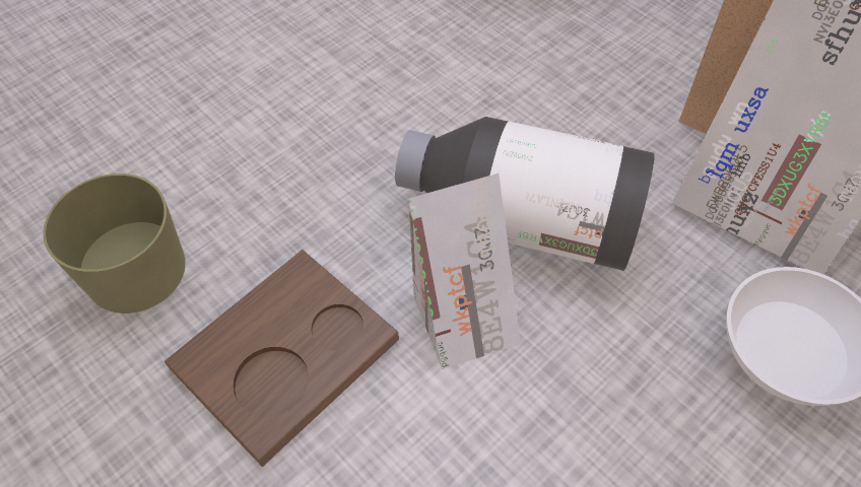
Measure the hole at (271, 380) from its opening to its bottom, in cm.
approximately 0.4 centimeters
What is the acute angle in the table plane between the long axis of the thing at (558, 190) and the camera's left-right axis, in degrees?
approximately 17 degrees
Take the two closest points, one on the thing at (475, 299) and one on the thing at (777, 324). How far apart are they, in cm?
approximately 9.5 centimeters
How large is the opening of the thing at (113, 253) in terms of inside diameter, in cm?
approximately 5.5 centimeters
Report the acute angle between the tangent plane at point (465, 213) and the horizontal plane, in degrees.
approximately 63 degrees
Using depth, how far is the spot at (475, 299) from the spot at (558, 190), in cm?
approximately 6.4 centimeters
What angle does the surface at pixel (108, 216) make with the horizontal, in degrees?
approximately 86 degrees
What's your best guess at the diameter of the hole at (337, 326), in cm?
approximately 2.5 centimeters
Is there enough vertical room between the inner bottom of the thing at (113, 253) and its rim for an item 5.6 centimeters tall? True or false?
false
